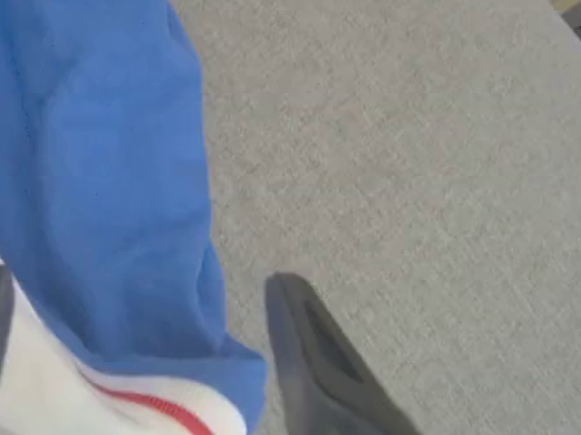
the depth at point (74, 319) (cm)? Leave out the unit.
18.9
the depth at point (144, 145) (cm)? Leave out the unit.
20.4
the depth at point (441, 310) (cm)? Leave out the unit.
27.1
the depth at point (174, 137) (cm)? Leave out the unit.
21.0
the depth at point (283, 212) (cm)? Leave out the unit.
24.9
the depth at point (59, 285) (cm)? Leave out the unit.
18.8
